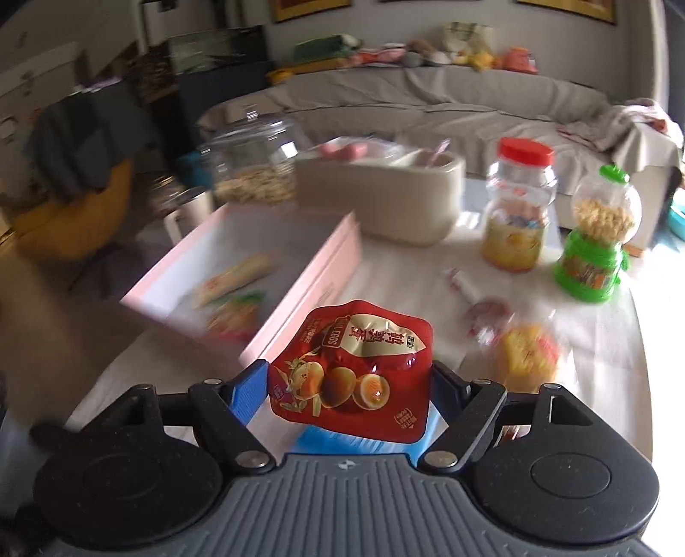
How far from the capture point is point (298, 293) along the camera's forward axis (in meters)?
0.268

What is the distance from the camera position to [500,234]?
0.331 m

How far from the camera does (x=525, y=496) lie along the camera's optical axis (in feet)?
0.141

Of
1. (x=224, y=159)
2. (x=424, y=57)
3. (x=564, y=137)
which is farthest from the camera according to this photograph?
(x=424, y=57)

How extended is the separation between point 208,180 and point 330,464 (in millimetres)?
815

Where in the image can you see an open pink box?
(300,274)

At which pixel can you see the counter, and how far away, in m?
[600, 364], 0.230 m

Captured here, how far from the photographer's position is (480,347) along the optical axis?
272mm

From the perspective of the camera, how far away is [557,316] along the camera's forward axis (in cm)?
28.3

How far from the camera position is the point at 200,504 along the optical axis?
42mm

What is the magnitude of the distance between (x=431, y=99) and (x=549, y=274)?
1.763 metres

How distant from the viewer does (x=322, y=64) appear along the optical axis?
5.937ft

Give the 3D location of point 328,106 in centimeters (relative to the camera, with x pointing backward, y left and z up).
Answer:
(-195.2, 13.6, 129.1)

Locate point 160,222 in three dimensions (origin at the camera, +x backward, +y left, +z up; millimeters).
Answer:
(-890, 606, 226)

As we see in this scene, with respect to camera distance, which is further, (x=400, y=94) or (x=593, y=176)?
(x=400, y=94)

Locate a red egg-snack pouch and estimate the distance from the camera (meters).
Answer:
(349, 377), 0.110 meters

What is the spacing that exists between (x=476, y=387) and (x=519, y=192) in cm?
28.7

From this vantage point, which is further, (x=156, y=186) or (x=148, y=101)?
(x=148, y=101)

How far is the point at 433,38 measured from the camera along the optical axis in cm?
153.2

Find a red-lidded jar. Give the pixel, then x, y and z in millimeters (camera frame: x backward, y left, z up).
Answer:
(520, 210), at (-307, -191, 90)

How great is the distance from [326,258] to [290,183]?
0.460 meters
